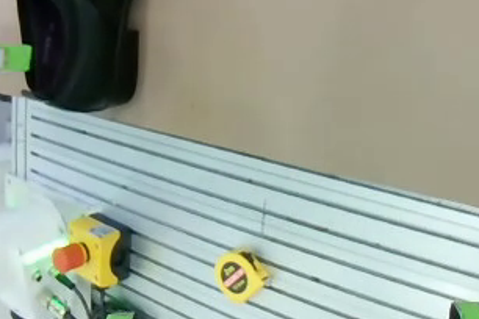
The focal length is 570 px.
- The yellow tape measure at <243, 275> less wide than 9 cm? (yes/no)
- yes
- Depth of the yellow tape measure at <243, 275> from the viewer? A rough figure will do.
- about 65 cm
